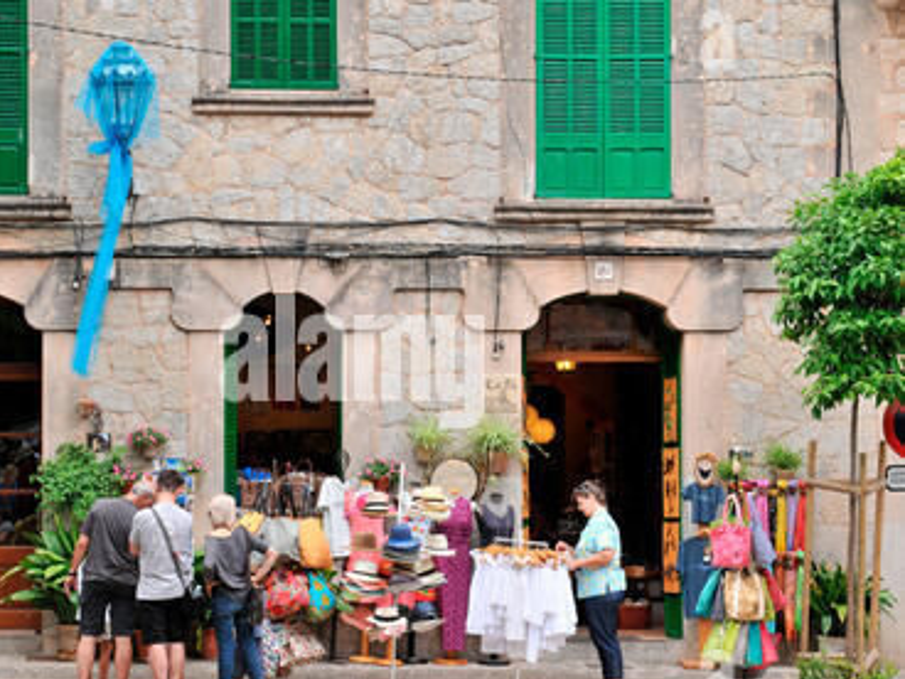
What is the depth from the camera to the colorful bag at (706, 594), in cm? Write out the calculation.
Edges: (710, 570), (710, 619)
Real span across the line of sight ≈ 38.8 cm
Span in the image = 619 - 570 = 49 px
Focal length ≈ 1650 px
Distance = focal length * real span / span in the image = 1650 * 38.8 / 49 = 1306.5 cm
